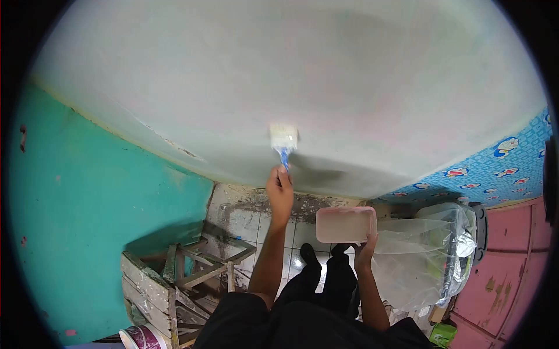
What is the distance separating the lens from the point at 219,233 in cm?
151.0

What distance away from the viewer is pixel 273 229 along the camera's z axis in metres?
0.428

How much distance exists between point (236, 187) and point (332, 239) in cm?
121.2

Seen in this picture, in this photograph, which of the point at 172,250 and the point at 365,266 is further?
the point at 172,250

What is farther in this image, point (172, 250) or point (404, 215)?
point (404, 215)

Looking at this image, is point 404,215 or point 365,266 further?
point 404,215

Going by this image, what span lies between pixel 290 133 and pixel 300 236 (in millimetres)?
1140

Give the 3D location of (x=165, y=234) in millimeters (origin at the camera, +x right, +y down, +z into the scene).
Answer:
(-834, 375, 1030)

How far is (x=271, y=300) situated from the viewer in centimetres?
42.1

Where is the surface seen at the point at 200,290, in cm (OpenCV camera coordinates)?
(-88.7, 117.6, 150.2)

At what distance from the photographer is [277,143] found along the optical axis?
1.384 ft

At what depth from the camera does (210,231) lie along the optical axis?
1.539 m

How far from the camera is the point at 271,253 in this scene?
426 mm

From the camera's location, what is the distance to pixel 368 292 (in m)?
0.396

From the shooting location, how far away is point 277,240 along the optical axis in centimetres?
43.0

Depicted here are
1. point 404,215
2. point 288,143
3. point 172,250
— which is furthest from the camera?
point 404,215

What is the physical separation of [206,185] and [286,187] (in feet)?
4.127

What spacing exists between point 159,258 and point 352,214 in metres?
1.216

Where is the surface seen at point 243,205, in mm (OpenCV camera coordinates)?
(-352, 216, 1534)

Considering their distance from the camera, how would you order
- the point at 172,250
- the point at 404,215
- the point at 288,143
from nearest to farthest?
the point at 288,143 < the point at 172,250 < the point at 404,215

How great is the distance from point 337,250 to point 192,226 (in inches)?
48.23

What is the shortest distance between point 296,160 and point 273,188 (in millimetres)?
273

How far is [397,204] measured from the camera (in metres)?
1.186
